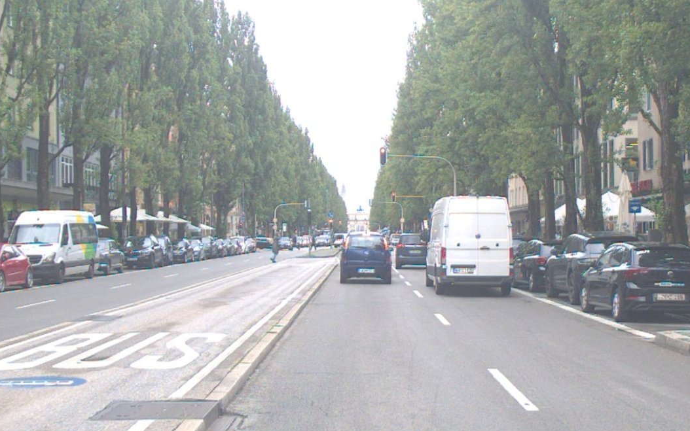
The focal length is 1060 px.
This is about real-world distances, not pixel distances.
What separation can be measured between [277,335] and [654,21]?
17.6 meters

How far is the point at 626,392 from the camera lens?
10348 mm

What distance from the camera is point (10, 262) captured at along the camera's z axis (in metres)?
33.3

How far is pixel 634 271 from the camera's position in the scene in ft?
62.8

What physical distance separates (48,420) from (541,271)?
23232 mm

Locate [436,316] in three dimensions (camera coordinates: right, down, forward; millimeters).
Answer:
(1761, 1853, 20215)

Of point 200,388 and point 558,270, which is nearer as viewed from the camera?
point 200,388

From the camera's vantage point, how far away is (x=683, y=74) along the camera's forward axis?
28.3 m

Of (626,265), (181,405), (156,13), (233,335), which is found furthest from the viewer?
(156,13)

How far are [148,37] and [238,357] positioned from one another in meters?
58.9

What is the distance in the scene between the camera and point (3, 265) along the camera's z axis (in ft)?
107

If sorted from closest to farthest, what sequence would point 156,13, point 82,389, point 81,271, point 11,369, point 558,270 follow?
point 82,389
point 11,369
point 558,270
point 81,271
point 156,13

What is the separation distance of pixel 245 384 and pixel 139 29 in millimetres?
56144

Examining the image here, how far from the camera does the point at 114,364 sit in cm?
1172

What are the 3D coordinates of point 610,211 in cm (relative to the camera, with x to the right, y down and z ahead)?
(1306, -20, 5147)

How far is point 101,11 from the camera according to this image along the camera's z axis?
56.4 m

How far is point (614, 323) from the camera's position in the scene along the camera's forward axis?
61.7ft

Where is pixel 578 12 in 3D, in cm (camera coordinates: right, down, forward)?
(777, -643, 3500)

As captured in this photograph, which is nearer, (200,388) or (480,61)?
(200,388)

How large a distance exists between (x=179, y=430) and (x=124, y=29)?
57.7 m

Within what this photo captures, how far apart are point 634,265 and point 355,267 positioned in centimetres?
1557

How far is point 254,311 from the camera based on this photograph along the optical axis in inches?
783

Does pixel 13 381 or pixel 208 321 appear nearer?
pixel 13 381
